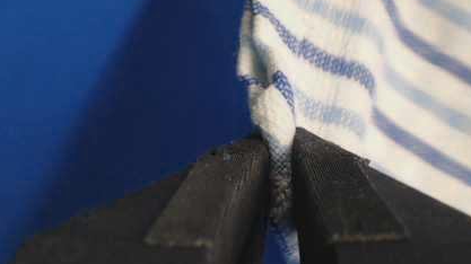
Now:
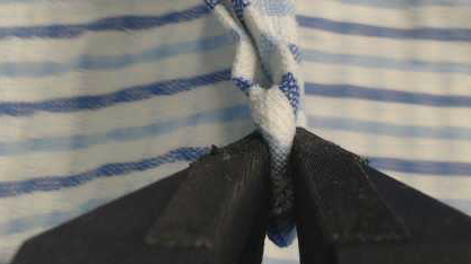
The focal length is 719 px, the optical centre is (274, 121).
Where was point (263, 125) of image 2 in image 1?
moved
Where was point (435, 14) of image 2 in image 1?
out of view
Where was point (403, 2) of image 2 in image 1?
out of view
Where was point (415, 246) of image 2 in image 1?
on the gripper
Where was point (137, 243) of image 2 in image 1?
on the gripper
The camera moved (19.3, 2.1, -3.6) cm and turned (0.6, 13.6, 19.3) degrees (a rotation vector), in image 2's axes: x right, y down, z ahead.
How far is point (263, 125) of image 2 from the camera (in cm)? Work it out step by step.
In image 1: it moved, so can't triangulate
Depth ≈ 13.6 cm
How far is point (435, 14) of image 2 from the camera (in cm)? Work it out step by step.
In image 1: out of view, so can't triangulate
Depth ≈ 27.7 cm
